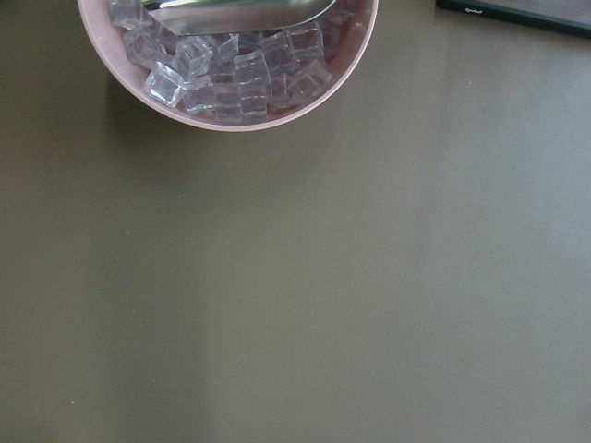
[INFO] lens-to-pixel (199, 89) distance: 0.324 m
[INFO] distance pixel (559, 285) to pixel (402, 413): 0.197 m
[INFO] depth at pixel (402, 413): 0.403 m
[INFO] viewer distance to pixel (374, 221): 0.395 m
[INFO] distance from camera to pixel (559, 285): 0.416 m
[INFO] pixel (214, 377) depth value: 0.385 m
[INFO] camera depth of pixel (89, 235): 0.370 m
